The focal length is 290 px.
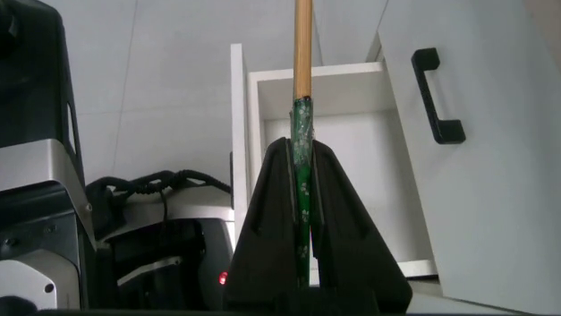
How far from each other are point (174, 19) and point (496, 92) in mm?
1303

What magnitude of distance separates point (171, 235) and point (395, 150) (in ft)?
1.786

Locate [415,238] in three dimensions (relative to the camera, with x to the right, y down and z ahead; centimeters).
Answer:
(24.1, 14.4, 52.3)

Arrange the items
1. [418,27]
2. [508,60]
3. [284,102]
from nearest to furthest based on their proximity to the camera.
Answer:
1. [508,60]
2. [418,27]
3. [284,102]

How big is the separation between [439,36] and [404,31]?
78mm

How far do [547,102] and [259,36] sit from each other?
112.6 cm

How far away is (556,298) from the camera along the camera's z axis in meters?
0.176

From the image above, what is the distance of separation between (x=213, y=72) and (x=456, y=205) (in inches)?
40.35

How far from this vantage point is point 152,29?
121.6cm

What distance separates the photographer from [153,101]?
110.2 centimetres

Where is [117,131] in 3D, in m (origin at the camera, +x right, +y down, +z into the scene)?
(-0.608, -0.100, 1.077)

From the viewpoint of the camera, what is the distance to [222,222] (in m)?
0.681

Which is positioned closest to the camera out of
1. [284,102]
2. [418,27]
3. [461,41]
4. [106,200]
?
[461,41]

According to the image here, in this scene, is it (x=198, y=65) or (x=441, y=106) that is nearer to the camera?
(x=441, y=106)

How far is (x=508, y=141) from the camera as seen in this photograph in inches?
7.86

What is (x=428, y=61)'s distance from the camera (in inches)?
11.25

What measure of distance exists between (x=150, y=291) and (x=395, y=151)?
2.042 feet

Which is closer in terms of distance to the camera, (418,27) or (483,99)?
(483,99)

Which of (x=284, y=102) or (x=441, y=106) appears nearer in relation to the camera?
(x=441, y=106)

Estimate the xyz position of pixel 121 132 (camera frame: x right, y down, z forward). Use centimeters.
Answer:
(-59.3, -9.6, 107.3)

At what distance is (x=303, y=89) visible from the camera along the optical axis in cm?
13.6

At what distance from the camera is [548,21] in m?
0.173

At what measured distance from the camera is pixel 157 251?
691mm
